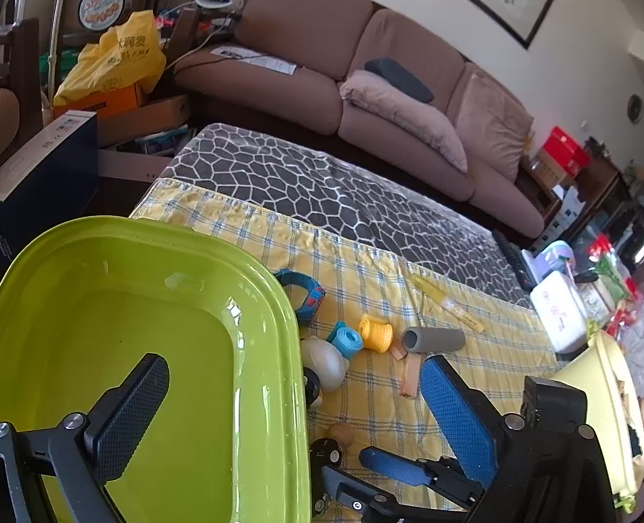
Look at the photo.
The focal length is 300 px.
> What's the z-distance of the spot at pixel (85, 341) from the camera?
17.1 cm or so.
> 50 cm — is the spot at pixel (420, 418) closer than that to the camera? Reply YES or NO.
YES
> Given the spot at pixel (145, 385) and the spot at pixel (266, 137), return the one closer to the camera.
The closer one is the spot at pixel (145, 385).
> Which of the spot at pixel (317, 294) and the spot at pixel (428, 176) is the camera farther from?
I'd go with the spot at pixel (428, 176).
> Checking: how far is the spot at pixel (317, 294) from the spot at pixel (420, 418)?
My estimate is 16.3 cm.
